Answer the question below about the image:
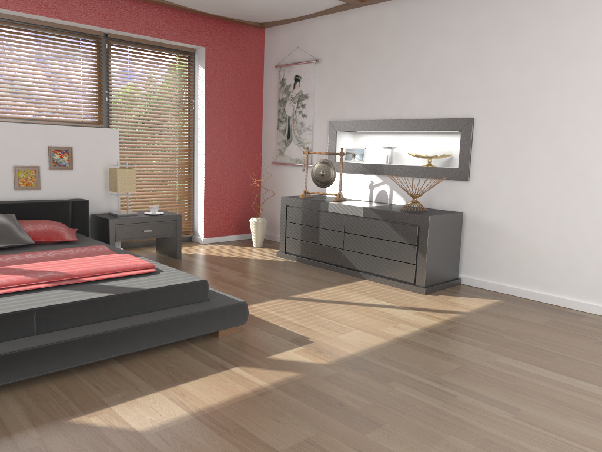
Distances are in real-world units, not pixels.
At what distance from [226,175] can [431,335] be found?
344 centimetres

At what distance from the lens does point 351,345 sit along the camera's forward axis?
9.50 ft

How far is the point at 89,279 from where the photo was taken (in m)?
2.82

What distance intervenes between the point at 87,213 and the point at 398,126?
9.44 ft

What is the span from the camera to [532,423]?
2.11m

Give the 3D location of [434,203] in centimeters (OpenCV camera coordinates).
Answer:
(116, -19, 454)

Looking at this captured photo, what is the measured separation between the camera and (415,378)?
249 centimetres

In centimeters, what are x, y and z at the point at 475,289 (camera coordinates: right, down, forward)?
(142, 51, 422)

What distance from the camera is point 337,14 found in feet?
17.0

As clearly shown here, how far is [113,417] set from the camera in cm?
204

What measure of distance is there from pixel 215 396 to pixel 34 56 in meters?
3.76

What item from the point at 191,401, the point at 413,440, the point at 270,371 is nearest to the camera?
the point at 413,440

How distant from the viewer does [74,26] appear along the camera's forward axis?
15.5ft

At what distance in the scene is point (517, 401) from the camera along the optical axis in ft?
7.54

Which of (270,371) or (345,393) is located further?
(270,371)

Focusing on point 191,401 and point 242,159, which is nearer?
point 191,401

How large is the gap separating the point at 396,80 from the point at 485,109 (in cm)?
93

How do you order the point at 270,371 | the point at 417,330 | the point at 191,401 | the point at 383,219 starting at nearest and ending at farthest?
the point at 191,401
the point at 270,371
the point at 417,330
the point at 383,219

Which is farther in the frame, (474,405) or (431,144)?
(431,144)

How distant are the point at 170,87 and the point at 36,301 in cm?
357

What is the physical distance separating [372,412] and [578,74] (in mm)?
2861

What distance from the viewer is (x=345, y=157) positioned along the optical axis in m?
5.33

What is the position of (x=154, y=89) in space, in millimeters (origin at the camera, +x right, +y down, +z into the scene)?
(-1519, -1415, 5421)
